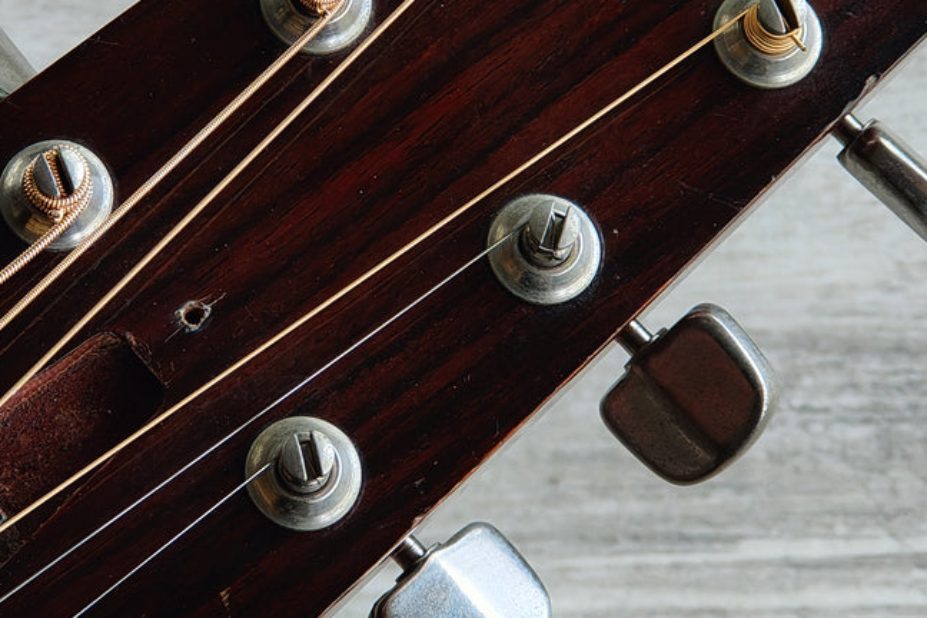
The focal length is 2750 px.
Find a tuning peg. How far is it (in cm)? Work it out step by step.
Position in the image: (691, 395)
Edge pixels: (640, 458), (743, 331)
Span in the image = sqrt((743 - 640)**2 + (458 - 331)**2) = 164 px
Actual span ~ 1.8 cm
Distance = focal length * actual span / span in the image = 2750 * 1.8 / 164 = 30.2 cm
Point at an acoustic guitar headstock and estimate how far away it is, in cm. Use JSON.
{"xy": [391, 178], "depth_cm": 30.3}
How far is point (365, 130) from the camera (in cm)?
30.4
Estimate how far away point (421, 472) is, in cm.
29.8
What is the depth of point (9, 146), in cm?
30.2
